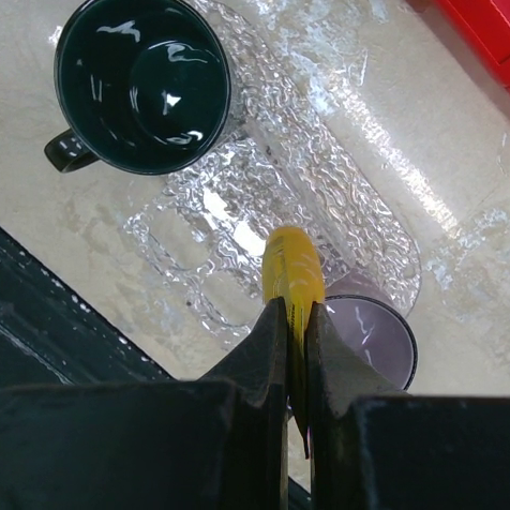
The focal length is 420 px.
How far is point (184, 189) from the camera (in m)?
0.31
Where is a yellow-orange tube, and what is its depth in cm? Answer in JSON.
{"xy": [295, 269], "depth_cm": 17.4}
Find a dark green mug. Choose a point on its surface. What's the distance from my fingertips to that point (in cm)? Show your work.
Where the fingertips would meet: pixel (299, 310), depth ≈ 14.9 cm
Dark green mug: pixel (141, 81), depth ≈ 27.8 cm
Forward = object depth - fingertip depth = 27.8 - 14.9 = 12.9 cm
Right of the fingertips ≈ -10.6 cm
Down from the fingertips ≈ -13.6 cm
Straight-line distance = √(forward² + right² + down²) = √(12.9² + (-10.6)² + (-13.6)²) = 21.5 cm
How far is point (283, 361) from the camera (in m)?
0.09
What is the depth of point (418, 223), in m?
0.32
